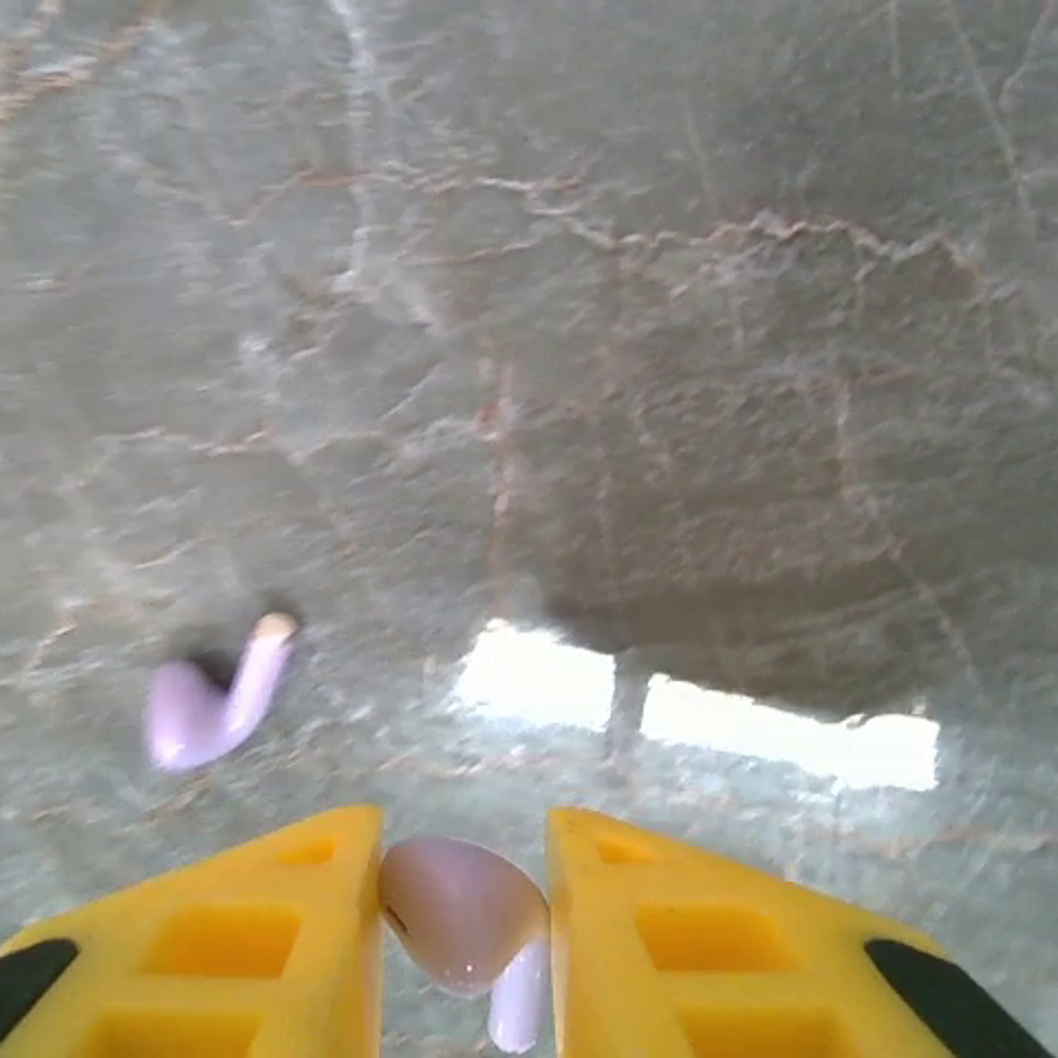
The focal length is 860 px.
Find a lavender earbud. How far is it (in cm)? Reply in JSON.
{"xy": [463, 904], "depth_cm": 8.8}
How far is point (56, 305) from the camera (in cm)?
12.3
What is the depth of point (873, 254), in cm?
8.2
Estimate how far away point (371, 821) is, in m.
0.085
